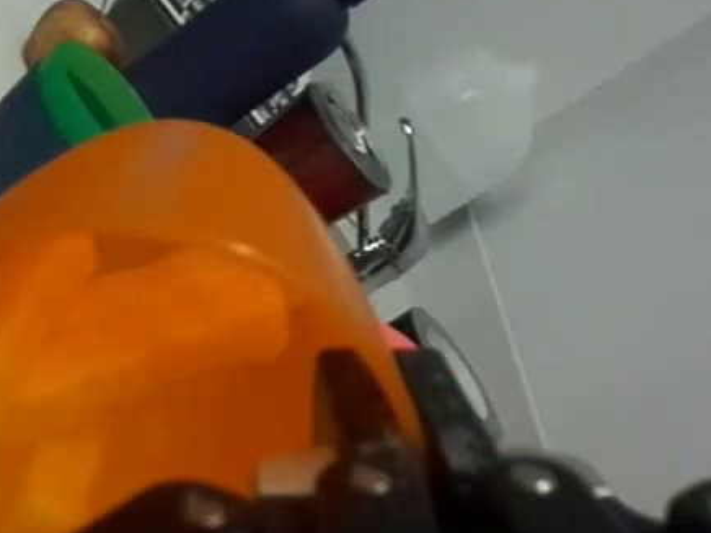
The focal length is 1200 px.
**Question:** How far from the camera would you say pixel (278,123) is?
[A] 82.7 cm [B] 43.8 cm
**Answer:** [A]

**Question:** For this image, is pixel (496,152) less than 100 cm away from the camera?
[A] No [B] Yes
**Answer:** [A]

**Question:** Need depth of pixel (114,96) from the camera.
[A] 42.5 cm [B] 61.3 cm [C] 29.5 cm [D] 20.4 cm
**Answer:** [B]

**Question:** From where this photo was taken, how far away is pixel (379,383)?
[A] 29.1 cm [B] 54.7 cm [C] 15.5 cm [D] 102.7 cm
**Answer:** [C]

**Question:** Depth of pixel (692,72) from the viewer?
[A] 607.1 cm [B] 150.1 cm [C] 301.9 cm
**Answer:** [B]

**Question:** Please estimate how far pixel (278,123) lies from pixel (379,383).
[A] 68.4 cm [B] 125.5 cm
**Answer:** [A]

